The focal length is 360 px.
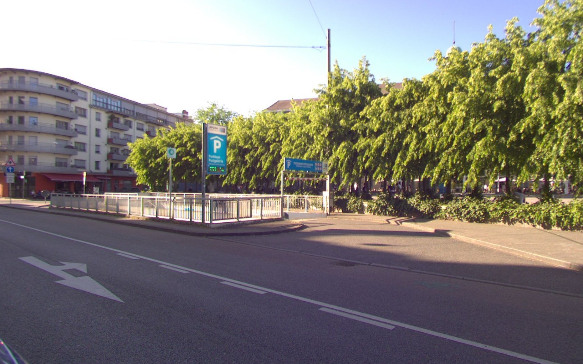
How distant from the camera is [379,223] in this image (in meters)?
16.1

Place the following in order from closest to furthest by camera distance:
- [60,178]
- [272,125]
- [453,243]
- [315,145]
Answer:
[453,243]
[315,145]
[272,125]
[60,178]

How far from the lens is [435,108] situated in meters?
15.2

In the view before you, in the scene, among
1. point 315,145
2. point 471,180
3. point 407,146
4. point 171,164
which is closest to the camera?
point 471,180

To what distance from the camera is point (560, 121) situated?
11.1 meters

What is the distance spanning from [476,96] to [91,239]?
46.7 feet

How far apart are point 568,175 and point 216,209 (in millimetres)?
11942

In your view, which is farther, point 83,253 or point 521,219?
point 521,219

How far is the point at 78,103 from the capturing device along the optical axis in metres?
58.7

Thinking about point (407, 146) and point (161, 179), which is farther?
point (161, 179)

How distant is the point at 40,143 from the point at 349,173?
52.6 m

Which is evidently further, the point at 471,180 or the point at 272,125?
the point at 272,125

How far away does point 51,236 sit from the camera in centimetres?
1160

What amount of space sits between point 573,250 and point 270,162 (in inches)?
777

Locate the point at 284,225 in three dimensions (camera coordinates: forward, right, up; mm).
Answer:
(13861, -263, -1665)

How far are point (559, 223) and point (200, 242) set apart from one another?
11.7m

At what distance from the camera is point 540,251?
8251 millimetres

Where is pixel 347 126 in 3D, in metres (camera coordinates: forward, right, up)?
(19.13, 3.03, 2.90)

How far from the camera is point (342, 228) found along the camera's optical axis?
14.0 m

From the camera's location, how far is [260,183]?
28.5 metres

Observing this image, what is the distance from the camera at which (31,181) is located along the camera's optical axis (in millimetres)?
55640

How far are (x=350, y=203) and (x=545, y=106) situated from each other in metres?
11.0

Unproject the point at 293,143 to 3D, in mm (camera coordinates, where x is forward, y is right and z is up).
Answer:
(23626, 124, 2474)
